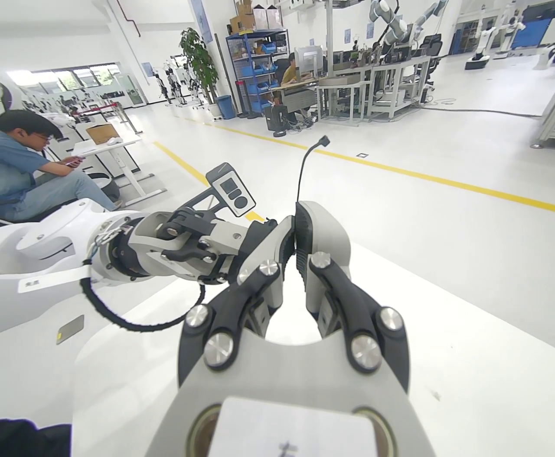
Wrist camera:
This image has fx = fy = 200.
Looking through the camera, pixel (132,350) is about 38 cm away.
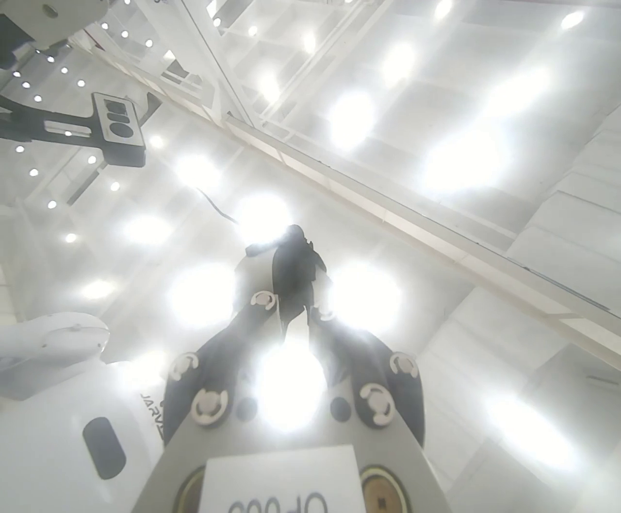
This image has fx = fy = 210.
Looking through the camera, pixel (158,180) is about 491 cm away.
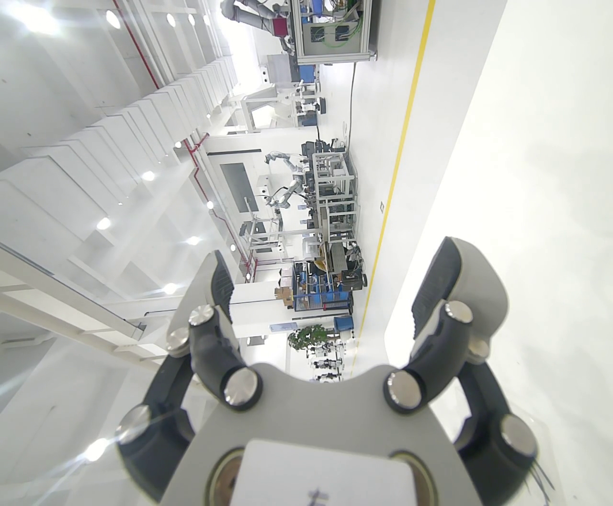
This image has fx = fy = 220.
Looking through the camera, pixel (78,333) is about 412 cm away.
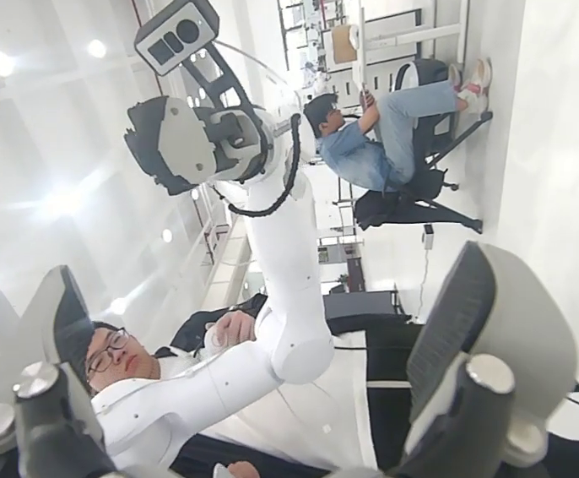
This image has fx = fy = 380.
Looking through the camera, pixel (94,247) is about 513 cm away.
